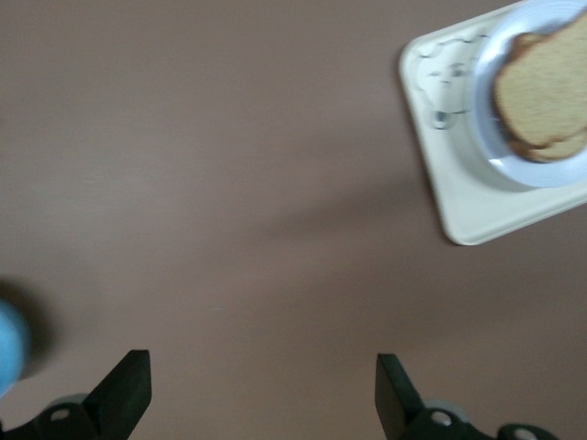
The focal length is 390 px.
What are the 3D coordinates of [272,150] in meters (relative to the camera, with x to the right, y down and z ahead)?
(-0.026, -0.084, 0.464)

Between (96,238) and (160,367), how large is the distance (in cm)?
18.1

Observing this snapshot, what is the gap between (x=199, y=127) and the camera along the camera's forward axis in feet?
1.475

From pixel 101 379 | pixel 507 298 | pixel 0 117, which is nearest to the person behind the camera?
pixel 0 117

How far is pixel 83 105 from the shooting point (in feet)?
1.414

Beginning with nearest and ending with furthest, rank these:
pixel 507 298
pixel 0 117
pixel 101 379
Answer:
pixel 0 117 → pixel 101 379 → pixel 507 298

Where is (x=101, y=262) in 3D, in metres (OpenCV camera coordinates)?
(-0.231, 0.051, 0.456)

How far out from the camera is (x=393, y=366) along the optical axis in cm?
13.6

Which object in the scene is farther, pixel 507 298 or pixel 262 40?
pixel 507 298

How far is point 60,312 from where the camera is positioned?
0.458 m

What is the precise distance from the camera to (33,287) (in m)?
0.450

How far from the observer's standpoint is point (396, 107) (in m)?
0.476

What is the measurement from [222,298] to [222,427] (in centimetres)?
18.1

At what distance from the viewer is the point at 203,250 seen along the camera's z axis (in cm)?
46.9

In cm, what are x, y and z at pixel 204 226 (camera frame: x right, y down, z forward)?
(-10.8, 0.8, 46.6)

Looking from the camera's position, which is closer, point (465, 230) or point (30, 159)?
point (30, 159)

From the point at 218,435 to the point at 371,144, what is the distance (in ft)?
1.415

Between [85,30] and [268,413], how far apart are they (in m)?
0.516

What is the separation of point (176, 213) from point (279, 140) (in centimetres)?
15.1

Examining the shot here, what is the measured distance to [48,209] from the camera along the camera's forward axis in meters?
0.440

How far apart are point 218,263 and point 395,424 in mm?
375

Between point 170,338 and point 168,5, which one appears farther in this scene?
point 170,338

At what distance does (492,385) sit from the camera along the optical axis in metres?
0.545
